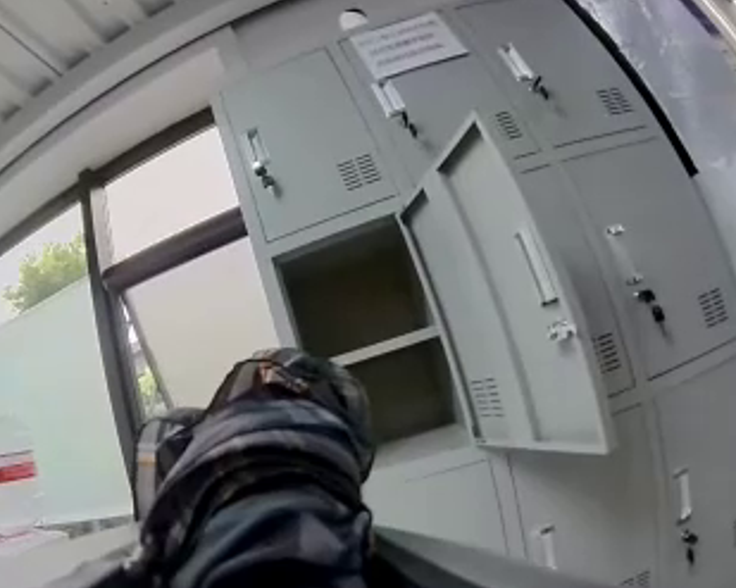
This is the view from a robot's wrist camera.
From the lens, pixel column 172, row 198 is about 1.62 m away.
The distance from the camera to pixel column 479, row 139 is 0.47 m.
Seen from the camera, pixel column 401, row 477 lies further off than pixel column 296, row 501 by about 0.50 m.
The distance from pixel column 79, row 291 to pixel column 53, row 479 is 1.08 m.
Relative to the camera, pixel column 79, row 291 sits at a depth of 1.49 m.
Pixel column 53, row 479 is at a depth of 1.26 m.
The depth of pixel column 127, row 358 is 1.38 m.
